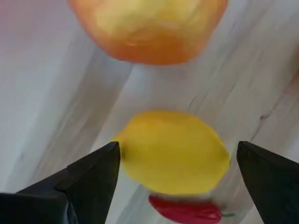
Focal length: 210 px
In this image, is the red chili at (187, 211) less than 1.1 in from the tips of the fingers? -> no
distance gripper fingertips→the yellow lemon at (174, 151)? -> The straight-line distance between the gripper tips and the yellow lemon at (174, 151) is 4 mm.
